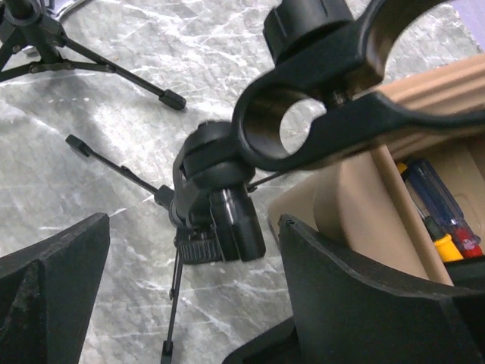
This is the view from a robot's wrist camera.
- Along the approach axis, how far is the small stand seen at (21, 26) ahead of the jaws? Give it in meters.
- 0.134 m forward.
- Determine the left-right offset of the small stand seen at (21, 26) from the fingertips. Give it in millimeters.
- About 116 mm to the left, I think.
